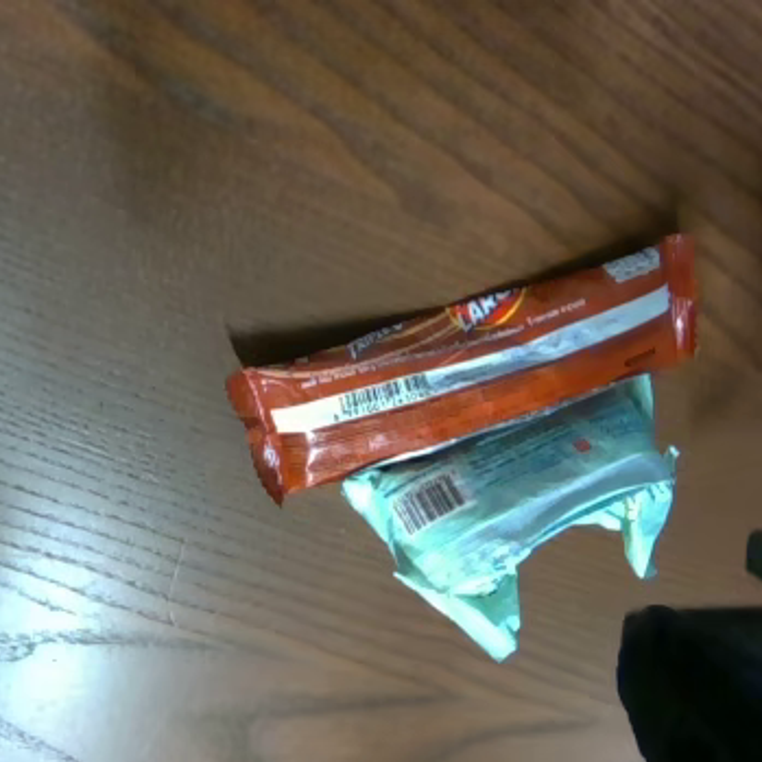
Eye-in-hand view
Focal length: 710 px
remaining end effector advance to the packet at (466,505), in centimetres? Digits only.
13.3
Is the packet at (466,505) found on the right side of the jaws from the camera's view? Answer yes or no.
Yes
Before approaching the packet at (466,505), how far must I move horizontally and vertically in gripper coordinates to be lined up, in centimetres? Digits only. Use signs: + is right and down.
(6.4, 7.0)
